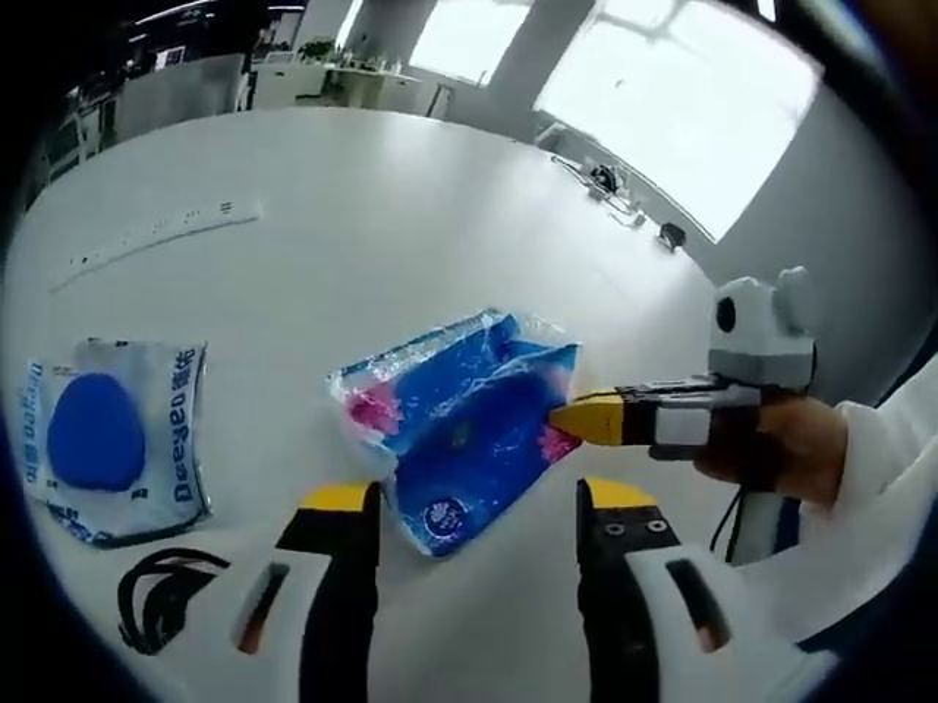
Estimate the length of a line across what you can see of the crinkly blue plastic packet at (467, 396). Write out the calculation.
Actual span ≈ 10.6 cm
Edges: (432, 332), (522, 494)
Apparent span = √((522 − 432)² + (494 − 332)²) = 185 px
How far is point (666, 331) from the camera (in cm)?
43.9
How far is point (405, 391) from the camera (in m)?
0.146
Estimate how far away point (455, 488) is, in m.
0.139
